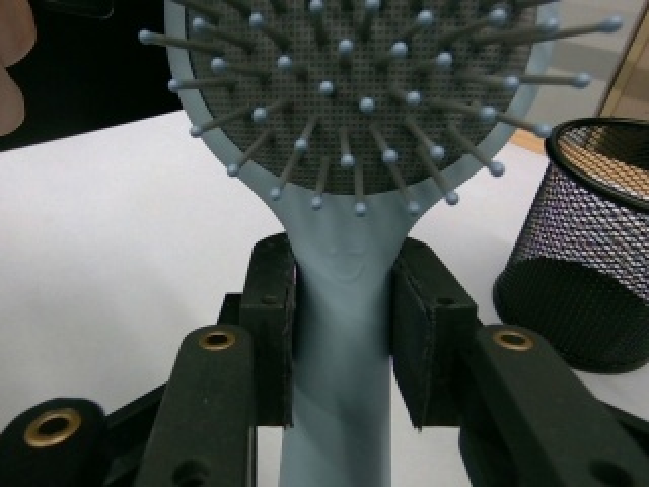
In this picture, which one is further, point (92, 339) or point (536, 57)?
point (92, 339)

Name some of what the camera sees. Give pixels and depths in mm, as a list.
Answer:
- cup [631,244]: 182 mm

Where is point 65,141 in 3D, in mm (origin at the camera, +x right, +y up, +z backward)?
(-244, 97, -400)

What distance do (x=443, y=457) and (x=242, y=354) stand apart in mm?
159

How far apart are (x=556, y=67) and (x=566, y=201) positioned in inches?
53.28

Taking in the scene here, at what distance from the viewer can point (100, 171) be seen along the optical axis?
1.177 ft

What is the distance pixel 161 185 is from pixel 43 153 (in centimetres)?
12.9

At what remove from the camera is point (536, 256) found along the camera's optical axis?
22.0 cm

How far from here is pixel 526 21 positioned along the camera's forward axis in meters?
0.067

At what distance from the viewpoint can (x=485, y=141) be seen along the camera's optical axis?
73 millimetres

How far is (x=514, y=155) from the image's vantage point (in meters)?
0.415

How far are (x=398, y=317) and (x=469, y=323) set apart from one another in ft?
0.054

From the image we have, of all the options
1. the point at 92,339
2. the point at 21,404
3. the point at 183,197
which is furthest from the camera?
the point at 183,197

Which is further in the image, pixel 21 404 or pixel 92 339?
pixel 92 339

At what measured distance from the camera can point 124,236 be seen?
293mm

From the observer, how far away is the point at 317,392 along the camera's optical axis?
80 millimetres

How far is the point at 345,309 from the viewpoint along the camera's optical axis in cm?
8.2

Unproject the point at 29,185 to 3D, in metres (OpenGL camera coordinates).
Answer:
(-0.235, 0.046, -0.336)
